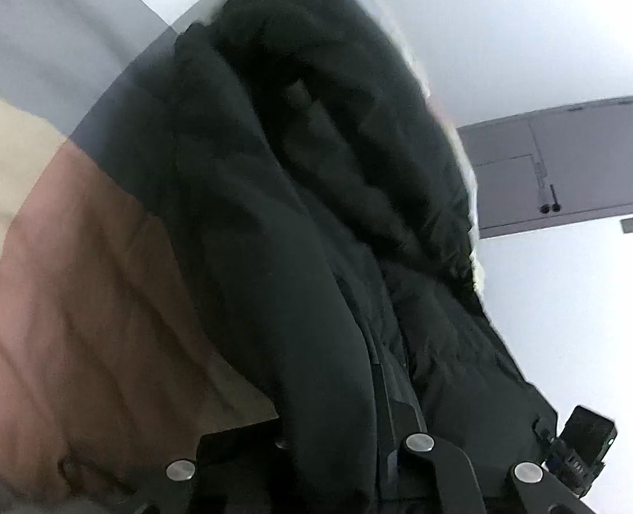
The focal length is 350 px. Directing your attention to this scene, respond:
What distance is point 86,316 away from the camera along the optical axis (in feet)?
0.60

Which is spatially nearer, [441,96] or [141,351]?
[141,351]

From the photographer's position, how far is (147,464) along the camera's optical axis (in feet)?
0.61

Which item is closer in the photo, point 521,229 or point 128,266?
point 128,266

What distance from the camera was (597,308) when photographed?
1.20 meters

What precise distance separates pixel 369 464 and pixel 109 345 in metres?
0.19

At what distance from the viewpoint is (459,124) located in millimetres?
2149

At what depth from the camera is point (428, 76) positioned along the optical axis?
189.5 cm

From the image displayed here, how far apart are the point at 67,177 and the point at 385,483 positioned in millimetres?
237

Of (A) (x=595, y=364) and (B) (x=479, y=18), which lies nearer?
(A) (x=595, y=364)

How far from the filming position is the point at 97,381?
0.18 meters

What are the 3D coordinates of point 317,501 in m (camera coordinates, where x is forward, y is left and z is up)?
(0.067, 0.001, -0.056)

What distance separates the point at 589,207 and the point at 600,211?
0.213 ft

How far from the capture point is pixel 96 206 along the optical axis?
0.656 feet

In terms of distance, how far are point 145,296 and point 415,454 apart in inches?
8.07

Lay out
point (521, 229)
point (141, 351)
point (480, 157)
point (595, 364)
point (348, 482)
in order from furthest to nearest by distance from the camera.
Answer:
point (480, 157) → point (521, 229) → point (595, 364) → point (141, 351) → point (348, 482)

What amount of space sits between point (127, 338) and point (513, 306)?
164.2cm

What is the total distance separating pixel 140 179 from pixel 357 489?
9.48 inches

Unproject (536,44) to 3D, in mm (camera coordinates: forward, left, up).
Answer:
(1458, -1203, 1263)

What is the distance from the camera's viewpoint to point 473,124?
2122mm

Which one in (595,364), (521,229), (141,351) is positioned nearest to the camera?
(141,351)

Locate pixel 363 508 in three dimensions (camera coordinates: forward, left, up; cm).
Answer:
(6.4, -0.9, -5.6)

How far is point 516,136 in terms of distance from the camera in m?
1.87
